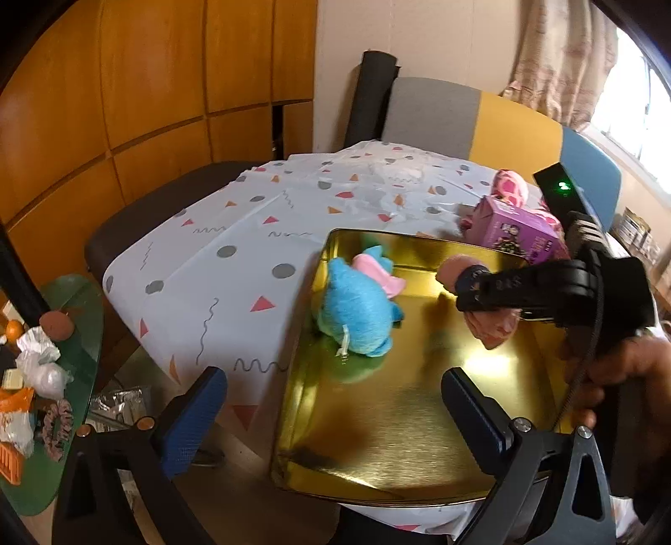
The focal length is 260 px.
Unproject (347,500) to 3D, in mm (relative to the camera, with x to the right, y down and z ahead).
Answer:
(8, 116, 109)

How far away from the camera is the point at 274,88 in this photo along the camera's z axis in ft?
2.864

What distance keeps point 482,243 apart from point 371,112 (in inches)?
39.14

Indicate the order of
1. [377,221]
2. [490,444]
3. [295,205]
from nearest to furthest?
[490,444]
[377,221]
[295,205]

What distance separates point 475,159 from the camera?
80.3 centimetres

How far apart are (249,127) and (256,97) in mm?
145

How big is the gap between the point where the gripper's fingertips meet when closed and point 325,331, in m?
0.099

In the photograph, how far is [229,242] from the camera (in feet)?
1.219

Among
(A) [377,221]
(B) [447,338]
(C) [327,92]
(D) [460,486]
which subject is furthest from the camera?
(C) [327,92]

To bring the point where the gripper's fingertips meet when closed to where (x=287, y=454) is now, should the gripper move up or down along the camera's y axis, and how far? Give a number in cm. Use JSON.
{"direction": "down", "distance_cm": 8.7}

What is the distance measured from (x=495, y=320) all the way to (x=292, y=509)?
29.52 inches

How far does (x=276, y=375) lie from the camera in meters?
0.221

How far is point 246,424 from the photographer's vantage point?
191 mm

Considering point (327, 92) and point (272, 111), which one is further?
point (327, 92)

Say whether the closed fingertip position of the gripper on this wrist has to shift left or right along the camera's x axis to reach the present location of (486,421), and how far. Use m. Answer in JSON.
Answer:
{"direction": "right", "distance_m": 0.052}

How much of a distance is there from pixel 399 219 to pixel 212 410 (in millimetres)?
410

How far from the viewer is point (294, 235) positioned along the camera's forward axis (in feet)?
1.262

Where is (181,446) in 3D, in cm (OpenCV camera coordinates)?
(-5.1, 5.2, 6.4)

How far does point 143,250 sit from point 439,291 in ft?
1.551

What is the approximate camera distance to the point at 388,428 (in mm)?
188

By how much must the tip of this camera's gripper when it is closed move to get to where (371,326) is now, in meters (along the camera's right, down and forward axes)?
(0.031, -0.008, 0.071)

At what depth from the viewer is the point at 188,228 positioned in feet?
1.326

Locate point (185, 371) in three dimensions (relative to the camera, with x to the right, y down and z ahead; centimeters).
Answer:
(-15.2, 8.0, 22.4)

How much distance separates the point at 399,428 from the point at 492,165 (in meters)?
1.021

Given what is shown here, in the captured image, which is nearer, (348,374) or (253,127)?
(348,374)

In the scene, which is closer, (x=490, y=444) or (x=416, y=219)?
(x=490, y=444)

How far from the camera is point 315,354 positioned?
9.22 inches
